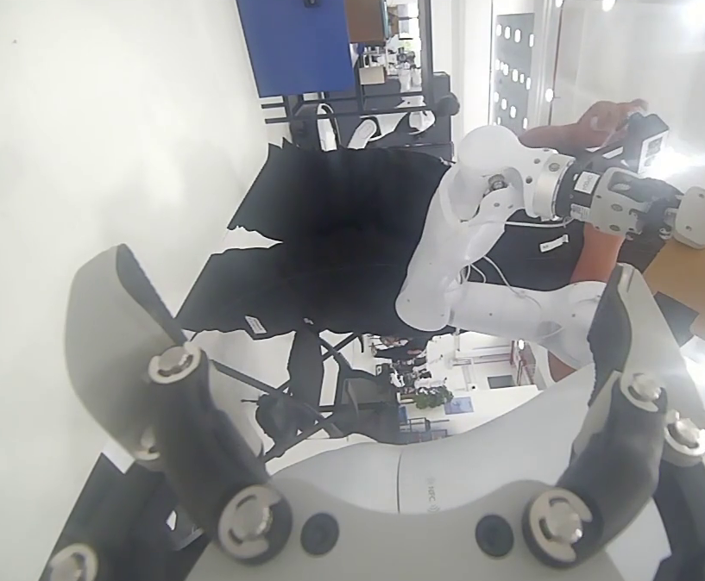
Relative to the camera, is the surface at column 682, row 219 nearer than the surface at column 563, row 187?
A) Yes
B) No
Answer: A) Yes
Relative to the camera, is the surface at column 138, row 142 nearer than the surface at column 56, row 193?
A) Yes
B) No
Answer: B) No
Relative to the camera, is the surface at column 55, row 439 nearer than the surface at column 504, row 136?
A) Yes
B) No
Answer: A) Yes
